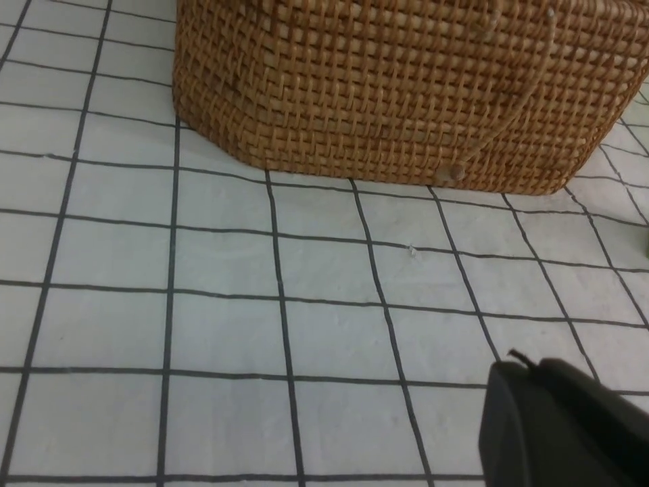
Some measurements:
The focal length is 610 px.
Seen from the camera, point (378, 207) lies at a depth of 0.328 metres.
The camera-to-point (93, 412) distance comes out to 0.205 metres.
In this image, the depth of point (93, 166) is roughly 0.292 metres.
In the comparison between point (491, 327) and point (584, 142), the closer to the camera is point (491, 327).
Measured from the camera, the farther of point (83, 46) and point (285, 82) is point (83, 46).
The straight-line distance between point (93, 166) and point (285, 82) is 0.102 metres.
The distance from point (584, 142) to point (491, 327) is 0.126 metres.
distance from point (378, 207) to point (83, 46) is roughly 0.204 metres
